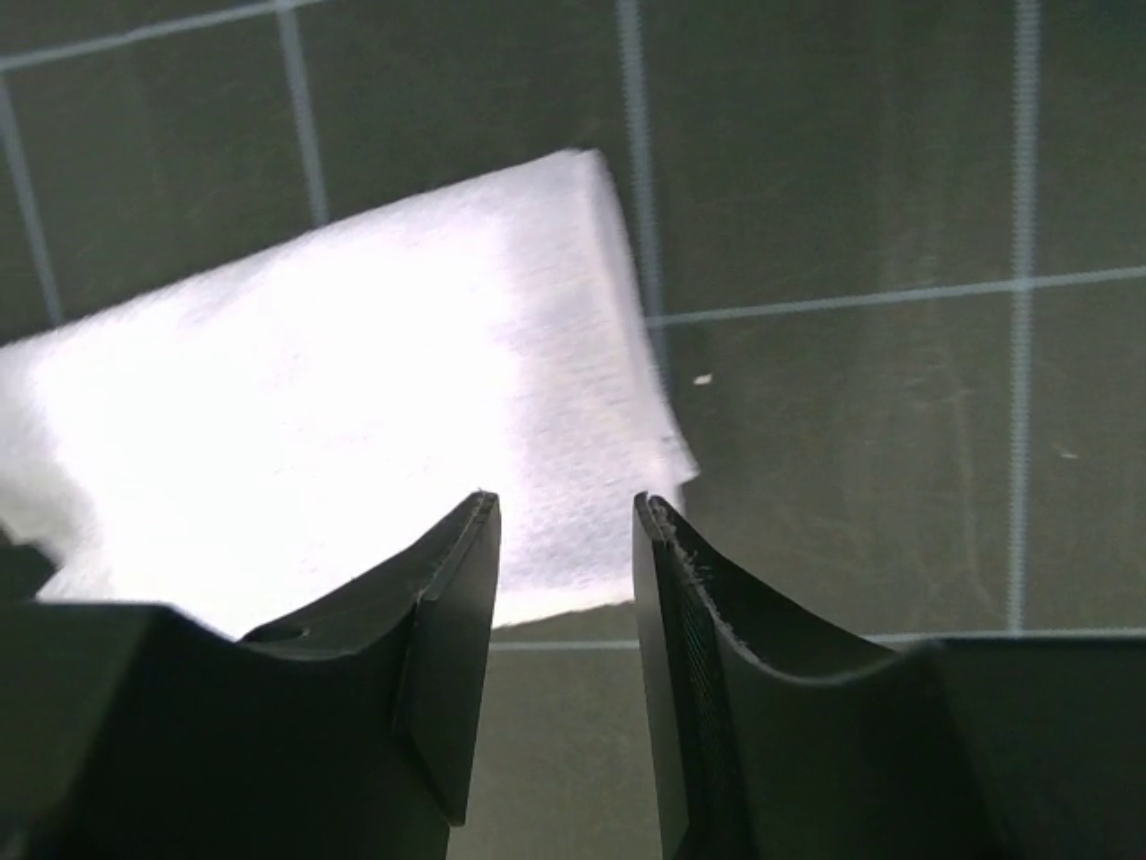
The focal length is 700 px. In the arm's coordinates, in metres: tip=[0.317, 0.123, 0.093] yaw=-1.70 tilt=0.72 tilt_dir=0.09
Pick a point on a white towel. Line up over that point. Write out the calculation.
White towel: at (237, 438)
Going straight down, the gripper lands at: (603, 456)
Offset right in the picture ≈ -0.119 m
Offset up in the picture ≈ 0.002 m
Picture right, in the arm's axes = (cos(yaw), sin(yaw)) = (cos(-1.70), sin(-1.70)) = (-0.129, -0.992)
Picture up, in the arm's axes = (-sin(yaw), cos(yaw)) = (0.992, -0.129)
Move = offset right · picture right + offset up · picture up = -0.119 · (-0.129, -0.992) + 0.002 · (0.992, -0.129) = (0.017, 0.118) m
Target = tip + move = (0.317, 0.123) + (0.017, 0.118) = (0.334, 0.241) m
Distance to move = √(0.017² + 0.118²) = 0.119 m
Already lined up (within 0.02 m)? 0.119 ≥ 0.02, so no
